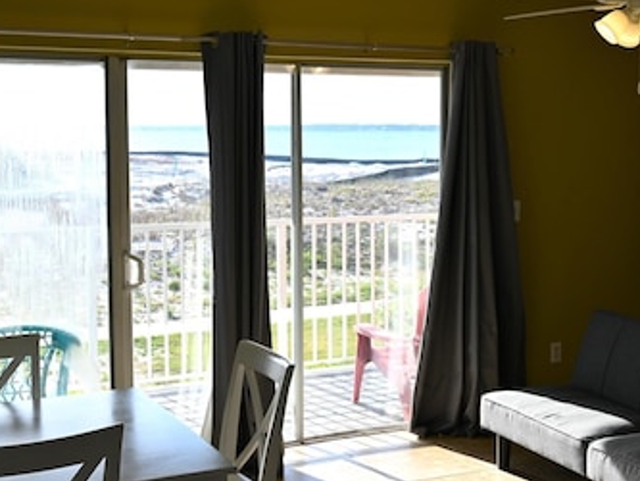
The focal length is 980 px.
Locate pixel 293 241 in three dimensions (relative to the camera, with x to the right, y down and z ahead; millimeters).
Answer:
(-137, 4, 4989)

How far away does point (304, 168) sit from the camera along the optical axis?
195 inches

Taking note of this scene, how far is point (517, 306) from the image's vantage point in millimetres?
5287

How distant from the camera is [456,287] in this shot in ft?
16.9

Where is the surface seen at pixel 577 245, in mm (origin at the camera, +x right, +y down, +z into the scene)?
(1477, 26, 5654)

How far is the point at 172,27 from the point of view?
448 centimetres

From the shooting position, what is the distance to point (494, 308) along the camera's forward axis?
523cm

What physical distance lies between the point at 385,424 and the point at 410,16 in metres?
2.17

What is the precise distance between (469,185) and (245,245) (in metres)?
1.28

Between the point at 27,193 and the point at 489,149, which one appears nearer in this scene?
the point at 27,193

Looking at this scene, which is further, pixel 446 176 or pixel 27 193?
pixel 446 176

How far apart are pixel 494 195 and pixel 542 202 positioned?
0.47 metres

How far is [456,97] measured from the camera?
5.06 meters

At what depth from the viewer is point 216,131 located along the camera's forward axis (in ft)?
14.8

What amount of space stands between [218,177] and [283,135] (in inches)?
20.2

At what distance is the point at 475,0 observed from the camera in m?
5.21

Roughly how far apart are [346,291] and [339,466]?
925mm

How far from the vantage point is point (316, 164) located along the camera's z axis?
197 inches

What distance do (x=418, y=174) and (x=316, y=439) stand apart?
4.90 feet

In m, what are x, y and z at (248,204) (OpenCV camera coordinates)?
(-0.33, -0.17, 4.55)
